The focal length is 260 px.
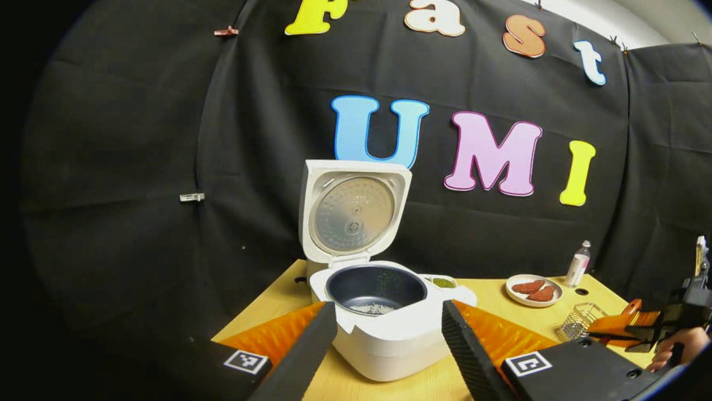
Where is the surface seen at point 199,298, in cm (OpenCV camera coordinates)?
(-62.9, 43.8, 78.9)

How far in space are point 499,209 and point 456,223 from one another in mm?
168

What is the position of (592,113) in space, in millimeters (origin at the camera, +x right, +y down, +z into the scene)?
(969, -402, 644)

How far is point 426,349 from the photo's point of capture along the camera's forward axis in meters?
0.314

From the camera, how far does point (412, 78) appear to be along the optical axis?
0.747 meters

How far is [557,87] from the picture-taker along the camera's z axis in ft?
2.157

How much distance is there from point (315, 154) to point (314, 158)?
2.0cm

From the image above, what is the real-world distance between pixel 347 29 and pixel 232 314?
1365mm

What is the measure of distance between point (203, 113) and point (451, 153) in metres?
0.923

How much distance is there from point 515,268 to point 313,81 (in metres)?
1.091

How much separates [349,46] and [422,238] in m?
0.816

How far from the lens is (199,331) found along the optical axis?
2.434 feet

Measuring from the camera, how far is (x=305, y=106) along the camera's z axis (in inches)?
31.41

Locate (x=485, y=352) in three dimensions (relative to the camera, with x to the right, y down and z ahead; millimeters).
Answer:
(51, 74, 78)

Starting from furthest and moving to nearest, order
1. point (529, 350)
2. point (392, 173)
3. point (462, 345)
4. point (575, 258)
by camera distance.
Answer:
point (575, 258), point (392, 173), point (462, 345), point (529, 350)

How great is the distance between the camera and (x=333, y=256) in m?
0.538

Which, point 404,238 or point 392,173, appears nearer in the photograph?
point 392,173

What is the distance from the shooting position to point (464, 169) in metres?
0.783

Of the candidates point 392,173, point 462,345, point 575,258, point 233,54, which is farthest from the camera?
point 233,54

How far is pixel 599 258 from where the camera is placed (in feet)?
2.542

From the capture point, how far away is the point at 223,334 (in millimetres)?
410

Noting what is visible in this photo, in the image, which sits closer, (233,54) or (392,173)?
(392,173)
